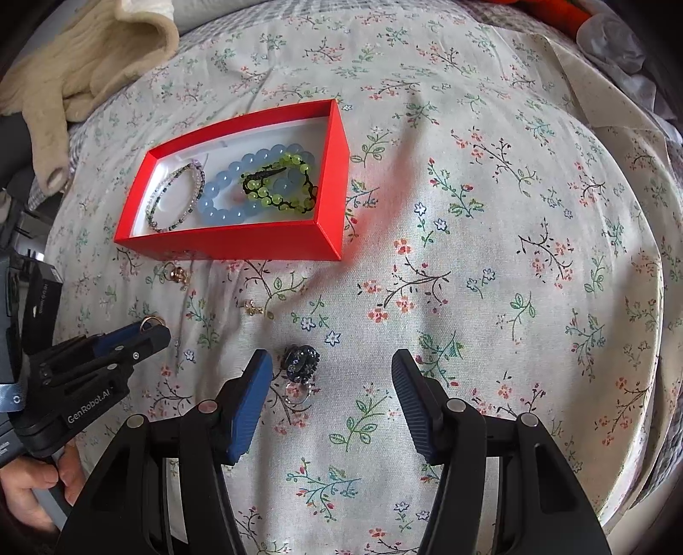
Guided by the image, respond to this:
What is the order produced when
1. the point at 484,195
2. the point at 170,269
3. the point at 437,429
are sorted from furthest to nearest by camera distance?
the point at 170,269 > the point at 484,195 > the point at 437,429

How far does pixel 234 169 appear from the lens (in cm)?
15.7

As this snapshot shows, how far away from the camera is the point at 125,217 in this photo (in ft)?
0.535

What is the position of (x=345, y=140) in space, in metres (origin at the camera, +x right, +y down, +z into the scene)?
(0.008, -0.105, 0.165)

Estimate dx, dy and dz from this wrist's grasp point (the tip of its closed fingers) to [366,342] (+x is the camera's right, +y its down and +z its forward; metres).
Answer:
(0.018, -0.004, 0.028)

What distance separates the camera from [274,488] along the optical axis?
0.135 metres

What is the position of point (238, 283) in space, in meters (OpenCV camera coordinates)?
(-0.068, -0.004, 0.179)

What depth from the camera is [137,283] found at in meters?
0.206

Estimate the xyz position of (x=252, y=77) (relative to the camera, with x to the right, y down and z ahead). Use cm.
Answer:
(-11.2, -29.3, 26.3)

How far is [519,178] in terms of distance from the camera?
0.527ft

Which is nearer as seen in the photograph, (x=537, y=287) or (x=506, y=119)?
(x=537, y=287)

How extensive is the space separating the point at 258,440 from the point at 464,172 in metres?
0.242

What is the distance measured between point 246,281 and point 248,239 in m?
0.044

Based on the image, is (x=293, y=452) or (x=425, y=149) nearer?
(x=293, y=452)

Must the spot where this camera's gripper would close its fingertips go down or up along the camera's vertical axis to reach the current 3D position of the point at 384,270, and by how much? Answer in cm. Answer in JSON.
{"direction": "up", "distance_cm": 4.8}

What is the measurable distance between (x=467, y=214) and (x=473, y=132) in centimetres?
8.7

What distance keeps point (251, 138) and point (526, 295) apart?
0.222 meters

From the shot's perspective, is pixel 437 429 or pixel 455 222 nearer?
pixel 437 429

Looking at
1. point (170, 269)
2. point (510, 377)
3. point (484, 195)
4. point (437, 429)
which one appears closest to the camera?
point (437, 429)

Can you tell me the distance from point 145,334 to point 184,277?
0.066 m

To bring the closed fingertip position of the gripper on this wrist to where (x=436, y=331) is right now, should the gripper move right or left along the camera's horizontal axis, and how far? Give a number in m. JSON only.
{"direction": "right", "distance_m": 0.062}

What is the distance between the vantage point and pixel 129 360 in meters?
0.125

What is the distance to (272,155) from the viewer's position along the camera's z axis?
5.91 inches

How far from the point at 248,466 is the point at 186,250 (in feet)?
0.526

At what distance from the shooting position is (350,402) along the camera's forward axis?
14.7cm

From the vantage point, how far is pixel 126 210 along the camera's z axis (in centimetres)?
16.3

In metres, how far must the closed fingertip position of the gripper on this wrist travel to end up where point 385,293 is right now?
0.054
